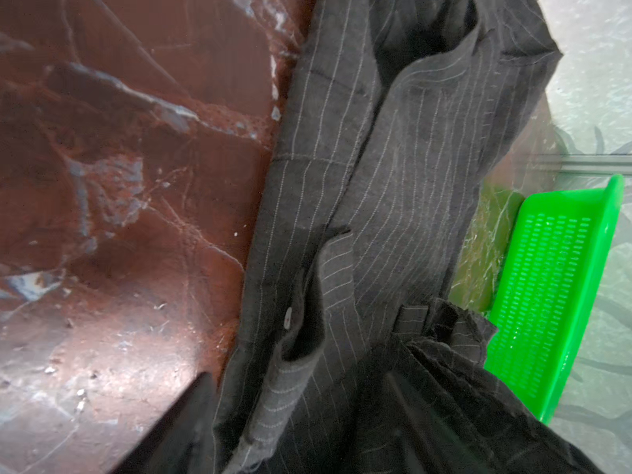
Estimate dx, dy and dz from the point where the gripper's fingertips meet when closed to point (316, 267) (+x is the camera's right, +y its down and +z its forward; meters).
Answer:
(0.007, -0.036, 0.046)

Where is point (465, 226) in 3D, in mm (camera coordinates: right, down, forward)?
(149, -10, 277)

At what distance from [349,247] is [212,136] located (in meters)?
0.091

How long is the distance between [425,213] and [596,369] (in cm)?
61.5

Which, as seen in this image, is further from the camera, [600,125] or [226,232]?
[600,125]

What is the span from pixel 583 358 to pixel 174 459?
0.753 metres

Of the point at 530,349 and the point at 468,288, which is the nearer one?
the point at 468,288

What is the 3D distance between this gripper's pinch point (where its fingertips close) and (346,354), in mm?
105

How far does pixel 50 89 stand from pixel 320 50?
10.7 centimetres

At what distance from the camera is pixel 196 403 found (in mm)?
78

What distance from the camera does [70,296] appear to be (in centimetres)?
9.6

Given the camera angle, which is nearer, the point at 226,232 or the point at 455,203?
the point at 226,232

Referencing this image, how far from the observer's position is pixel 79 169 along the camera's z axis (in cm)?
9.1

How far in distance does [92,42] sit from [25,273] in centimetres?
7.9

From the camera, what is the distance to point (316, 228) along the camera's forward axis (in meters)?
0.144

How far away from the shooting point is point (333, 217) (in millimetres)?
147

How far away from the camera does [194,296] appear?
12.8 centimetres

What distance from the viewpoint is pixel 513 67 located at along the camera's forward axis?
0.876 ft

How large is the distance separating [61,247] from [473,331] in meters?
0.298

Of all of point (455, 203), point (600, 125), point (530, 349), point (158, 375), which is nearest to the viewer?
point (158, 375)

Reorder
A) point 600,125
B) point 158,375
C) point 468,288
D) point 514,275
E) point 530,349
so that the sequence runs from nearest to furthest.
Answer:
point 158,375 → point 468,288 → point 530,349 → point 514,275 → point 600,125

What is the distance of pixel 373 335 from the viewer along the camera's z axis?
213 millimetres

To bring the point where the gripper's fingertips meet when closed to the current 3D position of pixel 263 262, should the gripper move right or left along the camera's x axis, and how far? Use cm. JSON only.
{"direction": "left", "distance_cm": 2.0}

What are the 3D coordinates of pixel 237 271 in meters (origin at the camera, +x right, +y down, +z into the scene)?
(-0.043, 0.017, 0.142)

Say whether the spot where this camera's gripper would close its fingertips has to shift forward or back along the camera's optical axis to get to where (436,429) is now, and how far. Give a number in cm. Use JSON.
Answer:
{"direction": "back", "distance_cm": 2.5}

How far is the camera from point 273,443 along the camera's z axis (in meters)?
0.133

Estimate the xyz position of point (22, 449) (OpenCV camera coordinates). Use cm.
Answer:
(-11.4, 7.7, 9.5)
